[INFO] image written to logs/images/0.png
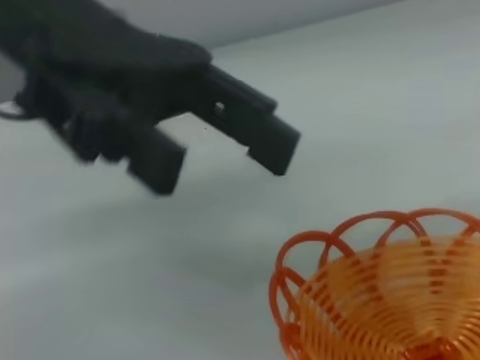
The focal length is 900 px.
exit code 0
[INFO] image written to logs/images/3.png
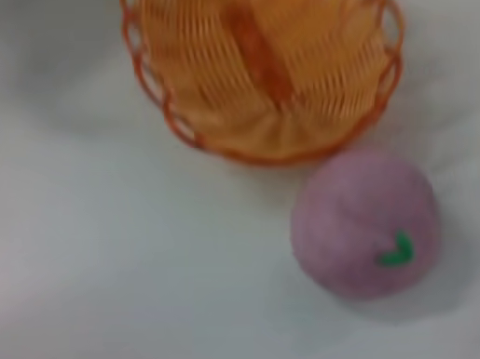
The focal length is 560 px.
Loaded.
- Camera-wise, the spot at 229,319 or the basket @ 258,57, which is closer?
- the spot at 229,319
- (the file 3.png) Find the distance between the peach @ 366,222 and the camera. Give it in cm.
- 21.7 cm
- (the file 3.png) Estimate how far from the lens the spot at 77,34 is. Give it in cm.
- 33.6 cm
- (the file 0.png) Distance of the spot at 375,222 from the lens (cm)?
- 45.1 cm
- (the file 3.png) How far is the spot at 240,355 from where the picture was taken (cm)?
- 24.8 cm
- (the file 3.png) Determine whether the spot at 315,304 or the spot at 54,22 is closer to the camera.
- the spot at 315,304
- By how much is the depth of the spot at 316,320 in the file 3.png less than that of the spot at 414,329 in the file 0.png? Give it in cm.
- 9.2 cm
